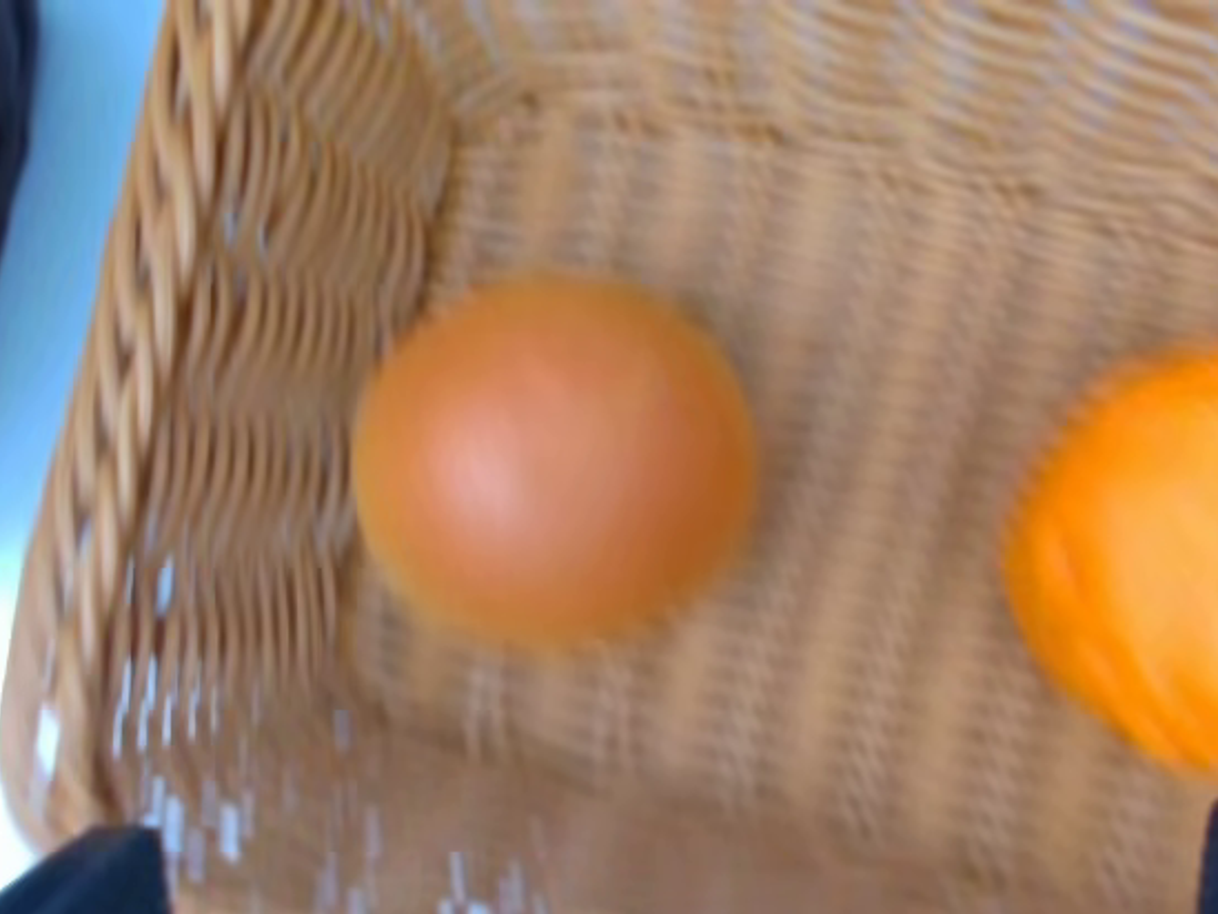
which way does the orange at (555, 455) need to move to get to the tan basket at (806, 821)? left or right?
Right
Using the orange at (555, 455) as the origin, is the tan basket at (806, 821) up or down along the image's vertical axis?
Down
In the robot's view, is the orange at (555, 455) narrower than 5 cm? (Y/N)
N
